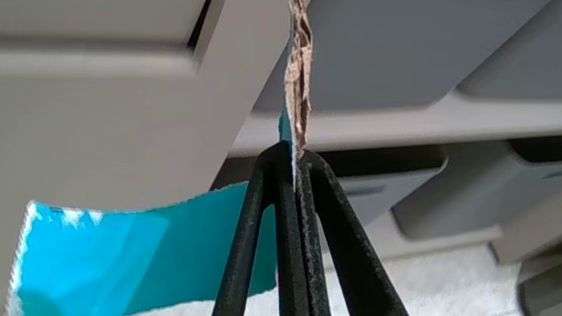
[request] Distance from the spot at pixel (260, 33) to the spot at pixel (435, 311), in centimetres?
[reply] about 81.2 cm
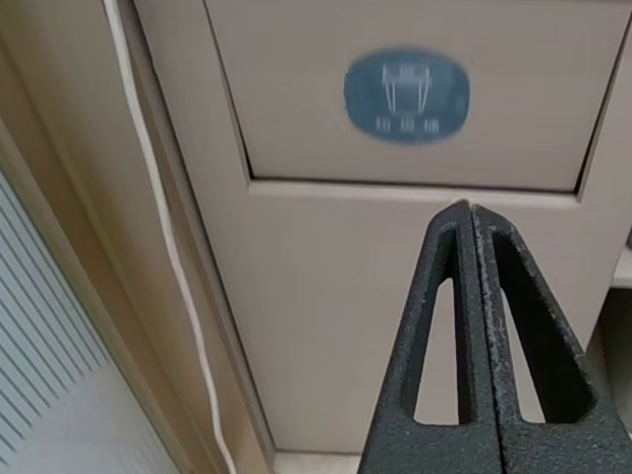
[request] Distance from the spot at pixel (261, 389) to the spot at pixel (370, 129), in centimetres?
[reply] about 50.3 cm
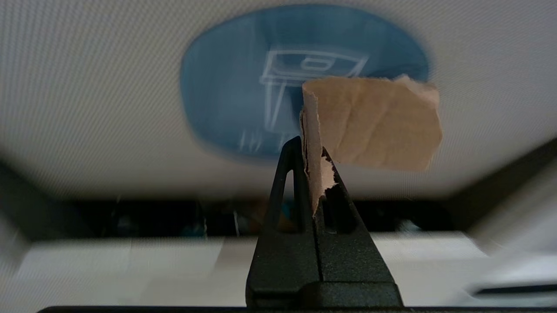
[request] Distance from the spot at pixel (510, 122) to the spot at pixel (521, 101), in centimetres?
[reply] about 1.4 cm
